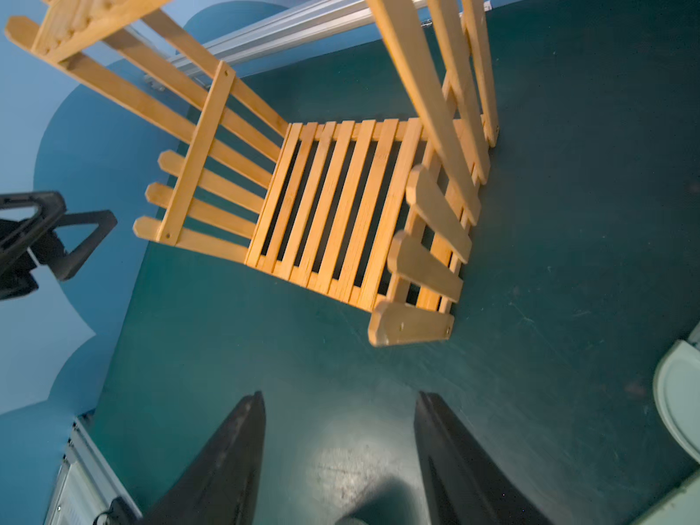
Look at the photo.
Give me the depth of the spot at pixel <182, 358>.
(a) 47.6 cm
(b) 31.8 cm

a

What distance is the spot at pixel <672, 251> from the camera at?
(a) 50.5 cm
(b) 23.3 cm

b

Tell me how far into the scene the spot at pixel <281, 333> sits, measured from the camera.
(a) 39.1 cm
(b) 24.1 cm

a

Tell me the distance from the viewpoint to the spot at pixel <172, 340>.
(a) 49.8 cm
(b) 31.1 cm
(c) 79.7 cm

a

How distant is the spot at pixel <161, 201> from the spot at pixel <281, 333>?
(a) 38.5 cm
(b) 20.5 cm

b

